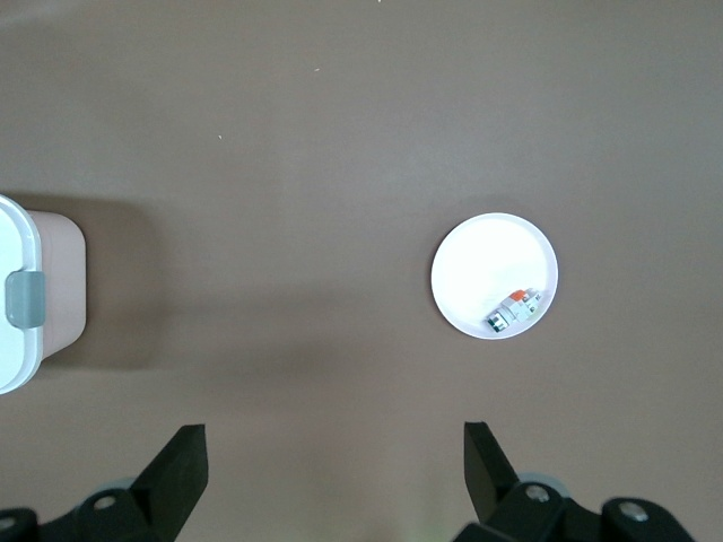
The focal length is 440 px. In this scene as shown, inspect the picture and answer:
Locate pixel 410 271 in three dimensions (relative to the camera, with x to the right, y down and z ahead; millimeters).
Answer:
(69, -2, 650)

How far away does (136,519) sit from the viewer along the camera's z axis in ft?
0.325

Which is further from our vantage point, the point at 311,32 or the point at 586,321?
the point at 586,321

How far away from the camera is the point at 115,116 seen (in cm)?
62.4

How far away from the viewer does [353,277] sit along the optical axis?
0.650 meters

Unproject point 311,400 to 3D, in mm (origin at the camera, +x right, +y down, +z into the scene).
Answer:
(-81, 196, 670)

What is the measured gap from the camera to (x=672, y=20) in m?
0.611

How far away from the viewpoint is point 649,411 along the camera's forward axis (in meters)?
0.673

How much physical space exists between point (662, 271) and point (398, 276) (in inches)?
15.63

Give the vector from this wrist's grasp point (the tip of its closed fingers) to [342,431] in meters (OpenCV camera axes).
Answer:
(-0.022, 0.187, 0.512)

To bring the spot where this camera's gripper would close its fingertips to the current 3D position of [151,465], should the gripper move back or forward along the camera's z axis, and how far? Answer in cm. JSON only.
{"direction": "back", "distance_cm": 4.2}

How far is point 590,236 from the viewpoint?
25.35 inches

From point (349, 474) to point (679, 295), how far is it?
0.574 m

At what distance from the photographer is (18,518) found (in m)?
0.099

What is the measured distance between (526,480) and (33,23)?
39.10 inches

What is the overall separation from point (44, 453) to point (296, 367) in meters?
0.421

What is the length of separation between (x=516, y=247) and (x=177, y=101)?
534 mm

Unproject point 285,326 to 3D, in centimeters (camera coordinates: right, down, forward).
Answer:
(-11.9, 8.1, 65.8)

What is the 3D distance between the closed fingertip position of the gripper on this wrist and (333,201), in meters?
0.503

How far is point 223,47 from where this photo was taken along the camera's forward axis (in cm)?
61.4

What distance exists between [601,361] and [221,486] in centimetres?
62.1

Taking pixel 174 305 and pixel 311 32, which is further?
pixel 174 305

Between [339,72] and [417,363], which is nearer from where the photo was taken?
[339,72]

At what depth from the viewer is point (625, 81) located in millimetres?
620

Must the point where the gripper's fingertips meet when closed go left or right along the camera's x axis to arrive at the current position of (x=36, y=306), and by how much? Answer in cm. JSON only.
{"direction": "left", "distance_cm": 36.6}
